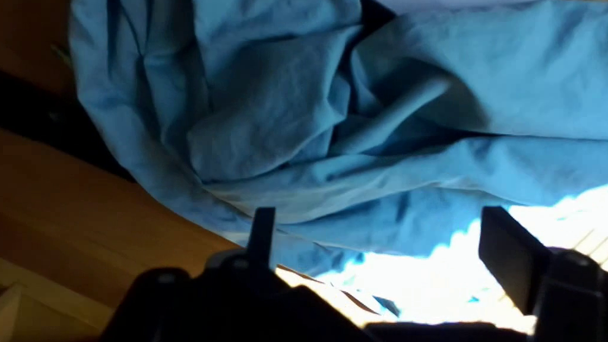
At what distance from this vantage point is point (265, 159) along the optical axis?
10.69 inches

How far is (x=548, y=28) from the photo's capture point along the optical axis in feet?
0.912

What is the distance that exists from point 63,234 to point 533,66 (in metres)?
0.458

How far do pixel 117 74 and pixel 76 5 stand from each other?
0.186 feet

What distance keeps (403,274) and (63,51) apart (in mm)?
357

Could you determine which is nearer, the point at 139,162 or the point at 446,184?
the point at 446,184

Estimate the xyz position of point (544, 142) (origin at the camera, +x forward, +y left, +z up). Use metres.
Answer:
(0.302, -0.165, 0.019)

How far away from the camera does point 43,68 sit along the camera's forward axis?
1.263ft

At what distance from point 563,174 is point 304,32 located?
20.4 cm

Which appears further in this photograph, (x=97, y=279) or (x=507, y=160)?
(x=97, y=279)

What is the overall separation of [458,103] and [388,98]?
45 millimetres

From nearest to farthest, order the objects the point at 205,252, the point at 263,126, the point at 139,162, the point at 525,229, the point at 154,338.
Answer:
1. the point at 154,338
2. the point at 525,229
3. the point at 263,126
4. the point at 139,162
5. the point at 205,252

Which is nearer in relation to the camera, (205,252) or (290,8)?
(290,8)

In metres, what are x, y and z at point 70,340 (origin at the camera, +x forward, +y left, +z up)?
(0.290, 0.156, -0.113)

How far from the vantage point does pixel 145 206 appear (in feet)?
1.427

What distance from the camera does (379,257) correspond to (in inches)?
15.09

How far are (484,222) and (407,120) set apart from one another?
165 millimetres

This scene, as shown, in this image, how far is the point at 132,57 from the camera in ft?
1.041

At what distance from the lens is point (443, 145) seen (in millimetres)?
321

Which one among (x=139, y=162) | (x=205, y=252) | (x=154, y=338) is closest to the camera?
(x=154, y=338)

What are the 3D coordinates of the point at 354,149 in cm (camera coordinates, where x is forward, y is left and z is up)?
(28.9, -3.3, 1.4)

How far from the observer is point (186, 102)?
313 millimetres

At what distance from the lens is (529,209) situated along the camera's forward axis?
0.359 meters
